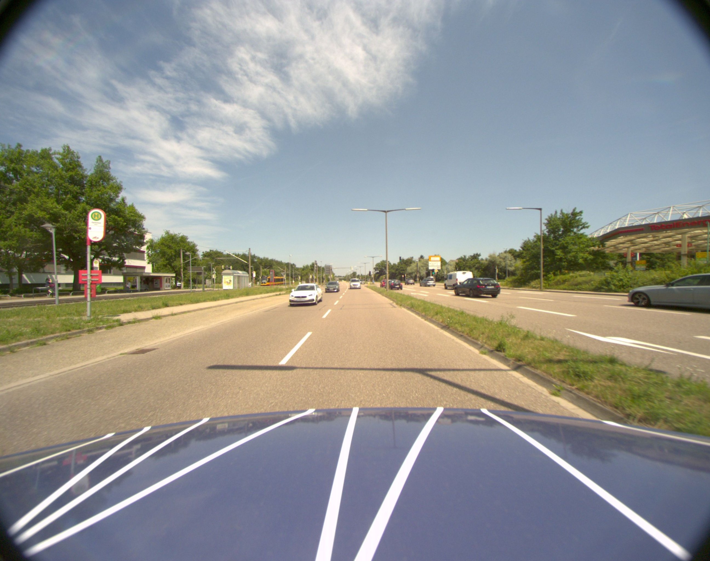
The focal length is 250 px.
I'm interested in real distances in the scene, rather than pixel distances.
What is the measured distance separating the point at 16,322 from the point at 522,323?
17.0 m

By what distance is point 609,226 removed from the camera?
29266mm

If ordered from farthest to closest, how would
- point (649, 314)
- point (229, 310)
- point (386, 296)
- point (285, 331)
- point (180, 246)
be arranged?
point (180, 246) > point (386, 296) > point (229, 310) > point (649, 314) > point (285, 331)

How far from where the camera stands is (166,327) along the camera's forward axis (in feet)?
31.4

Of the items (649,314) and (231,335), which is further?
(649,314)

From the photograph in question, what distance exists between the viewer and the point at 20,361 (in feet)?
18.5

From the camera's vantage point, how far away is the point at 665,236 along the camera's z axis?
24658mm

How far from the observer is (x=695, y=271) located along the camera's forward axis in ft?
52.1

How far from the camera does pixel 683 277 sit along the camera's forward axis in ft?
52.5

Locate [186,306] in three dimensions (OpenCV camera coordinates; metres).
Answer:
(-10.39, 1.43, 15.24)

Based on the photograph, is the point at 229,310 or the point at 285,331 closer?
the point at 285,331

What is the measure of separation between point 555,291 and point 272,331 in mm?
28217

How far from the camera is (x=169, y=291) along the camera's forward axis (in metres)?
37.4

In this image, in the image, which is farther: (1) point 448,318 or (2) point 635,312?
(2) point 635,312

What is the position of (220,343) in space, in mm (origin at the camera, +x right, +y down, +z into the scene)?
(-3923, 1740, 7191)

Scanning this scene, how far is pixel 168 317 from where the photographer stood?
11.3 m

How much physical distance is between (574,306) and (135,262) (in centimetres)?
6512

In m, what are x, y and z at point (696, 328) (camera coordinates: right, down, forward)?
(9.62, 1.27, 7.06)

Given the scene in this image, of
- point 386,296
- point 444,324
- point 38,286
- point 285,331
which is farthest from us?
point 38,286

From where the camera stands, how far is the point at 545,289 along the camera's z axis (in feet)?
87.3

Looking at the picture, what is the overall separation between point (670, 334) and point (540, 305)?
7.55 meters

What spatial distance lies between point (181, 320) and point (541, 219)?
32.7m

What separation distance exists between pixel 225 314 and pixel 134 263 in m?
50.7
